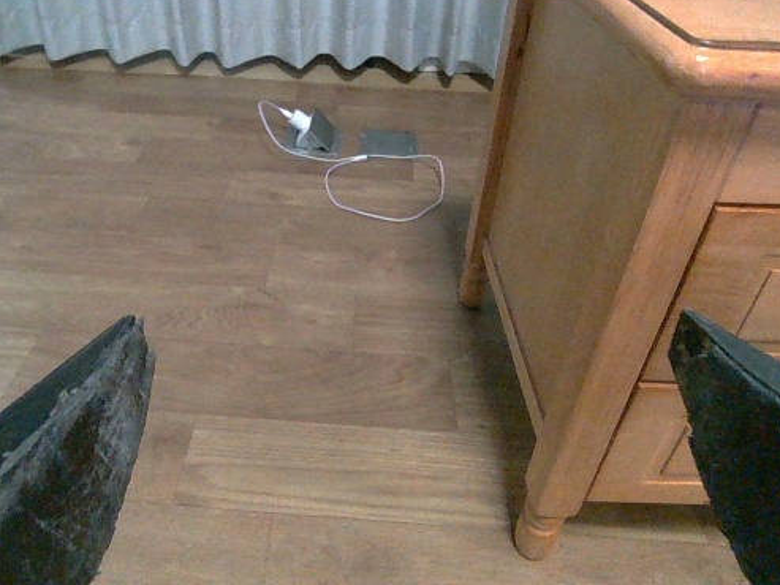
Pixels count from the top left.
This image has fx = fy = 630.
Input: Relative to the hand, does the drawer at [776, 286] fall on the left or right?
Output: right
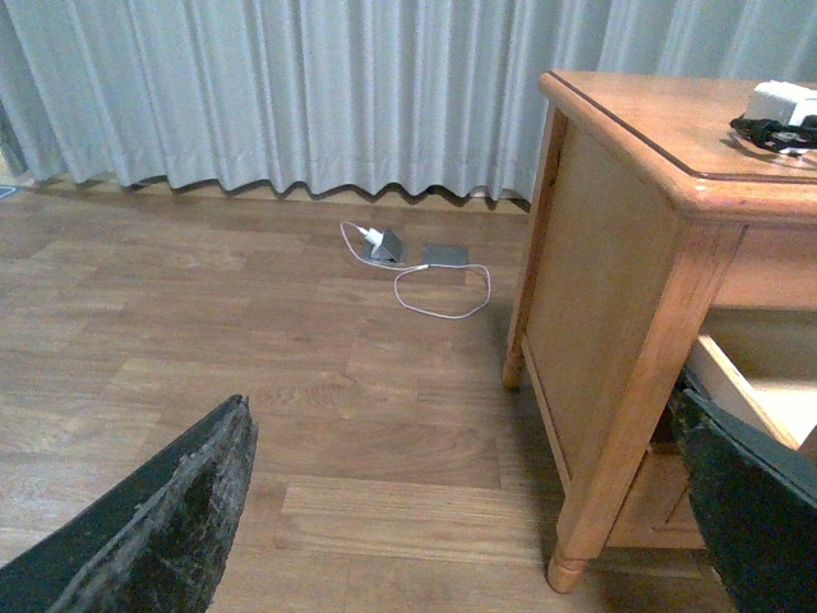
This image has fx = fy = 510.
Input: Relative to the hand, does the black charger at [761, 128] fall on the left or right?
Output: right
